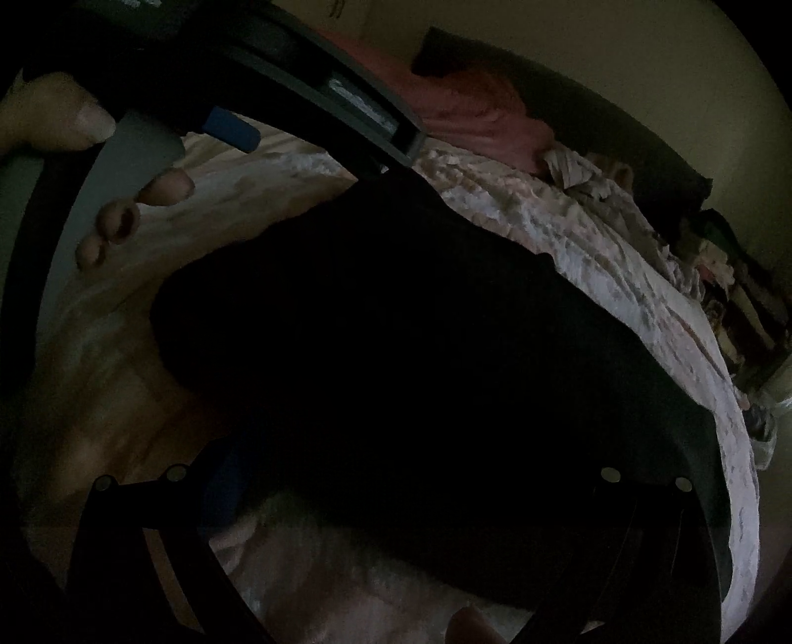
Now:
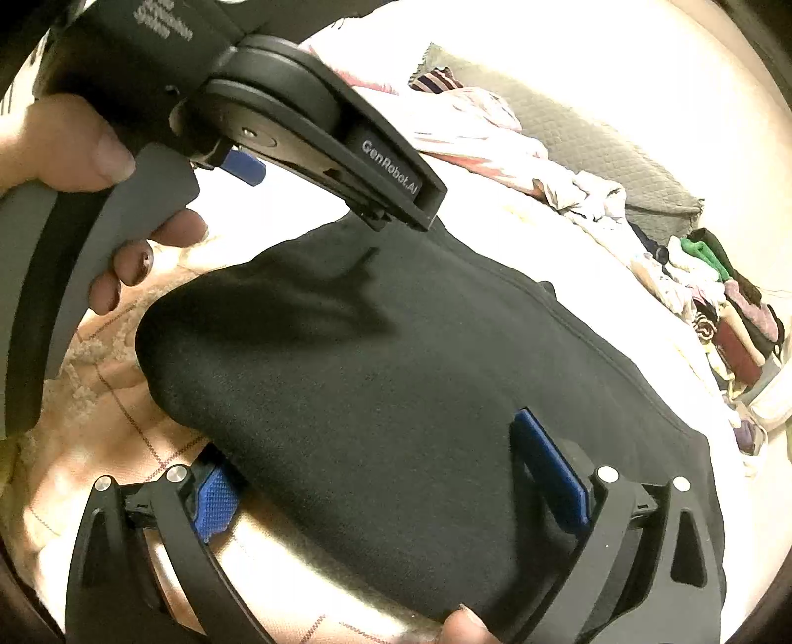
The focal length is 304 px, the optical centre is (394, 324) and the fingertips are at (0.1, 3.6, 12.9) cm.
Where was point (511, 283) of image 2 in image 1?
[510, 254]
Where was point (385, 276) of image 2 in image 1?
[389, 244]
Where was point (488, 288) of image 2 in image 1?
[487, 258]
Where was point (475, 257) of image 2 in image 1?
[475, 229]
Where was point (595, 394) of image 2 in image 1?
[599, 372]
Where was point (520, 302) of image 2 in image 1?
[520, 274]
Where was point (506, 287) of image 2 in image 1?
[505, 258]
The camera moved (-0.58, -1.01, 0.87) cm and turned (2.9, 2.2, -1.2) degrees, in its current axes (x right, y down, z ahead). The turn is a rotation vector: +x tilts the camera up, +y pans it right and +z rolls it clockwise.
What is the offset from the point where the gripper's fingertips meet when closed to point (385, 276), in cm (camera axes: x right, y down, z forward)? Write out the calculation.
Match in image 1: (389, 244)
Lens distortion: too large to triangulate
Estimated depth ≈ 15.9 cm
Right of the camera = (x − centre x) × depth / focal length = (385 − 394) × 15.9 / 304 = -0.5 cm
Down from the camera = (y − centre y) × depth / focal length = (276 − 324) × 15.9 / 304 = -2.5 cm
Offset = (right, down, depth) − fingertips = (-0.5, -2.5, 15.9) − (0.1, 3.6, 12.9) = (-0.6, -6.1, 3.0) cm
If I closed now, would that point be between the fingertips? no
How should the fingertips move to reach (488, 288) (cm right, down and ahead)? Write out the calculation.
Match in image 1: (487, 258)
Lens distortion: small
Corrected for the turn = (487, 258) rotated by (-2.9, -2.2, 1.2) degrees = (475, 276)
Shift in x = 475 − 488 = -13 px
Pixels from centre = 475 − 394 = 81 px
Depth = (focal length × move right − pixels from centre × move ahead) / shift = (304 × (-0.58) − 81 × 0.87) / (-13) = (-176.32 − 70.47) / (-13) = -246.79 / (-13) = 19.0 cm
Right of the camera ≈ 6.1 cm
Down from the camera ≈ -2.4 cm
Offset = (right, down, depth) − fingertips = (6.1, -2.4, 19.0) − (0.1, 3.6, 12.9) = (6.0, -6.0, 6.1) cm
If I closed now, would that point be between the fingertips? no
